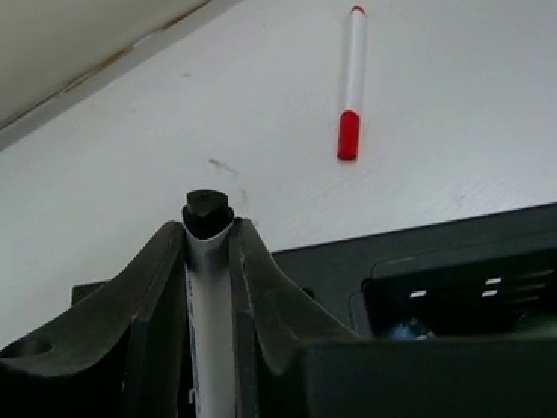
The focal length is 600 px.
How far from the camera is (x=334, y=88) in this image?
397mm

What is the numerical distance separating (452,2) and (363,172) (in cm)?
15.0

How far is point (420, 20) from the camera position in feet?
1.348

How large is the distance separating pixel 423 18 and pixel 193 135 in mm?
178

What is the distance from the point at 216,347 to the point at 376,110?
0.255 meters

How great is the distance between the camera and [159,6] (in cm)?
46.5

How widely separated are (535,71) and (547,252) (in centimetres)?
22.3

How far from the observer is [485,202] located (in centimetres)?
34.2

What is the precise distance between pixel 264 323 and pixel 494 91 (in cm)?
33.1

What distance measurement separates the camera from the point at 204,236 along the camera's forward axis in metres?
0.149

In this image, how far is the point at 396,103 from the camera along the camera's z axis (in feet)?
1.257

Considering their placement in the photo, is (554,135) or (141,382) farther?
(554,135)

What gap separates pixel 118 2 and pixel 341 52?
17.6cm

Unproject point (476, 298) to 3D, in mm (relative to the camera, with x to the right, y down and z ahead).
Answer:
(67, 30, 213)

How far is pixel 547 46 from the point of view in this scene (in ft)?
1.257

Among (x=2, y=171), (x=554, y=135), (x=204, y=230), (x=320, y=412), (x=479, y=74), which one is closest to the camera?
(x=320, y=412)

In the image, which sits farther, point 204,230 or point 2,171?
point 2,171

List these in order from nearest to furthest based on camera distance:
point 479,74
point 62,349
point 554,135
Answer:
point 62,349 → point 554,135 → point 479,74

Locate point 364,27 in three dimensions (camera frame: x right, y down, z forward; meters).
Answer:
(0.060, -0.127, 0.415)

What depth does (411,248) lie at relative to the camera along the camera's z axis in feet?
0.642

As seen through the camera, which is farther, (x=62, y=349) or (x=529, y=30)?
(x=529, y=30)

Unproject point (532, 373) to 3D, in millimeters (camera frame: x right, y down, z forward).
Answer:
(14, 9, 35)

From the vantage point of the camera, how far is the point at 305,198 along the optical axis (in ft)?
1.189
